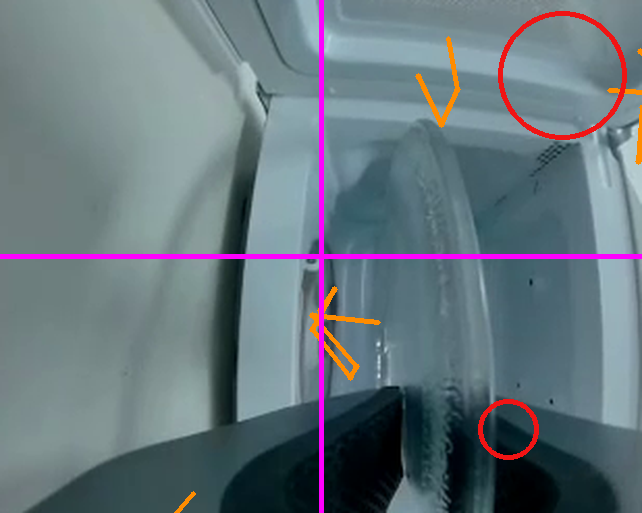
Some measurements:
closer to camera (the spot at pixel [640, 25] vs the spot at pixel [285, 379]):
The spot at pixel [640, 25].
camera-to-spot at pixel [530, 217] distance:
23.3 centimeters.
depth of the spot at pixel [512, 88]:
13.4 centimeters.
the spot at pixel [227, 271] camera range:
19.3 centimeters.
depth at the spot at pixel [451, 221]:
7.7 centimeters.
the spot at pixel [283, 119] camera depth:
17.7 centimeters.
